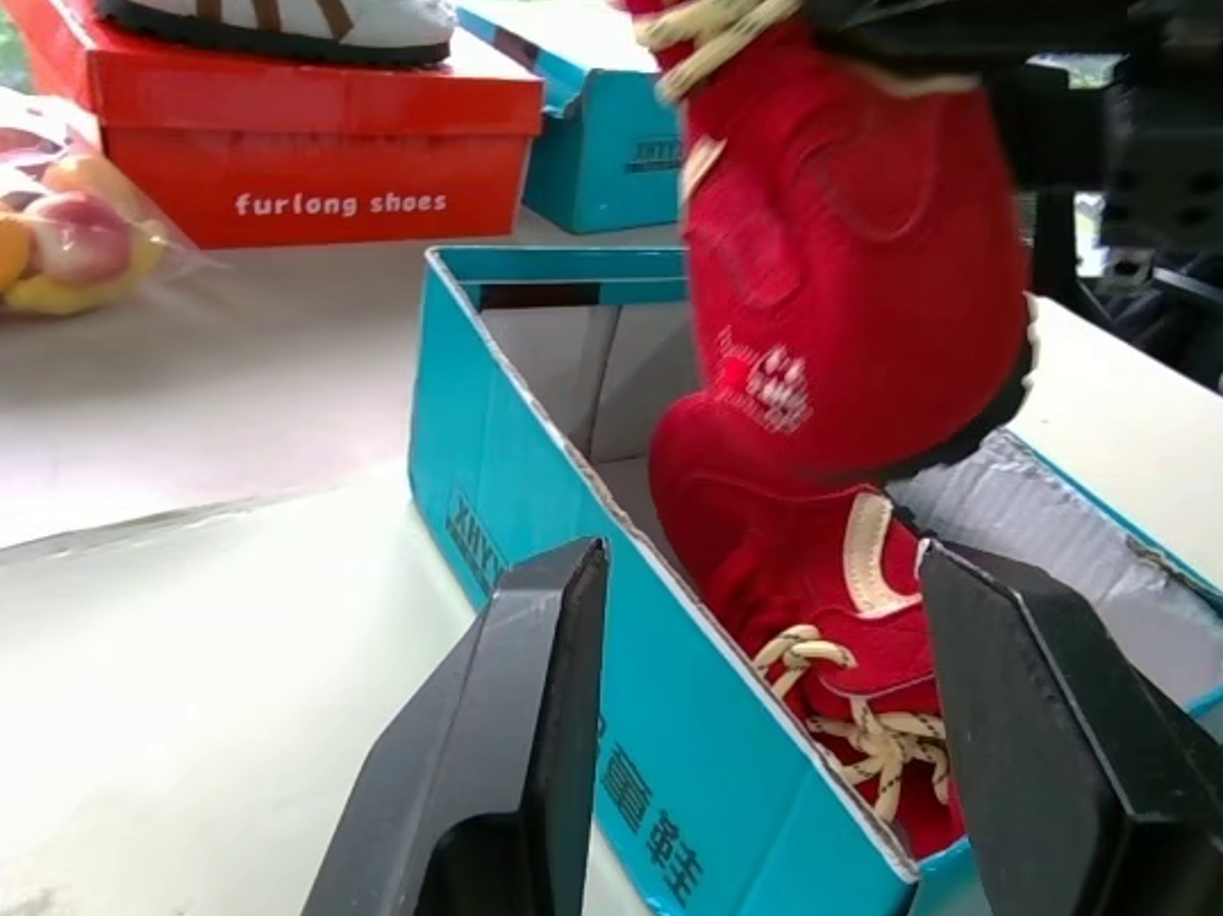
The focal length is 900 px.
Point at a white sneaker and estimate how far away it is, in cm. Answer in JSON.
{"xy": [283, 12], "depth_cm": 38.7}
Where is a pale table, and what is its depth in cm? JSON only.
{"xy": [169, 728], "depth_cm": 21.9}
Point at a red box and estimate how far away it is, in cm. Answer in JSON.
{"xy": [308, 151], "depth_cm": 41.2}
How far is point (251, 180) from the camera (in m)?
0.41
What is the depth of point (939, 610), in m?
0.10
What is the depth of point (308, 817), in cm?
20.8
